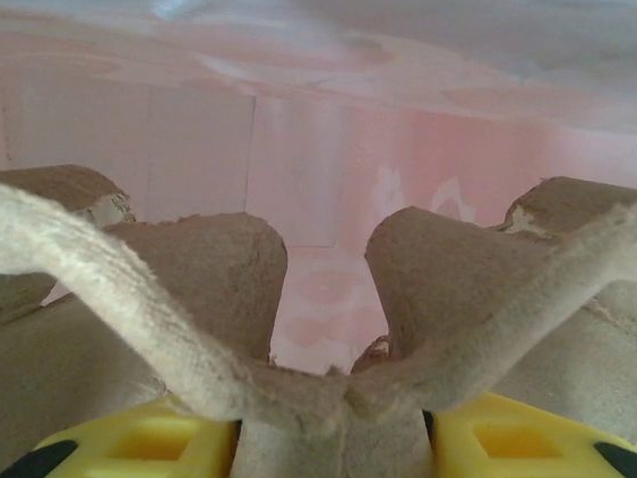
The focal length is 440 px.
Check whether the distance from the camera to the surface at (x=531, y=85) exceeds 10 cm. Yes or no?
yes

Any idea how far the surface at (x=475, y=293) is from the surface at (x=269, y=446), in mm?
Looks like 37 mm.

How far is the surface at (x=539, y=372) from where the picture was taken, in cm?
It's about 10.5 cm away.

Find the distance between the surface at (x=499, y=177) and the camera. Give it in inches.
That's 10.0 in.

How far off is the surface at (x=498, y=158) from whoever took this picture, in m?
Maybe 0.253 m.

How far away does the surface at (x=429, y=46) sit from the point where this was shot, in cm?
Its depth is about 22.9 cm.

